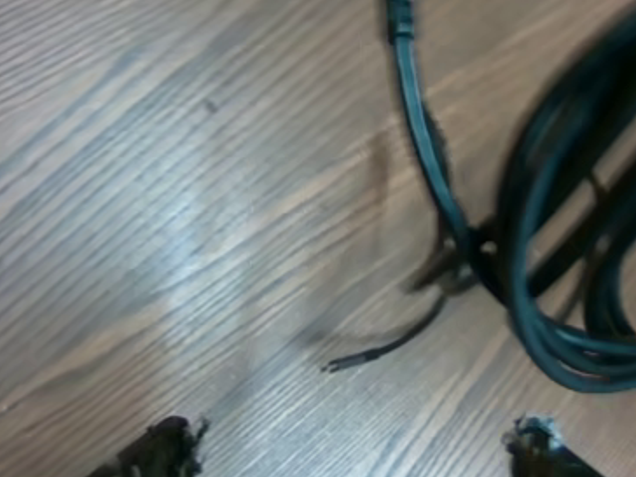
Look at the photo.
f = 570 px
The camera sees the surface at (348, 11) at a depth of 37.8 cm.
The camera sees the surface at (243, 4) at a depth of 35.8 cm.
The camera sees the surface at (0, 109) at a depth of 31.5 cm.
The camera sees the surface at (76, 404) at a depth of 31.1 cm.
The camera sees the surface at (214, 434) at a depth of 32.9 cm.
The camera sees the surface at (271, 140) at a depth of 35.5 cm.
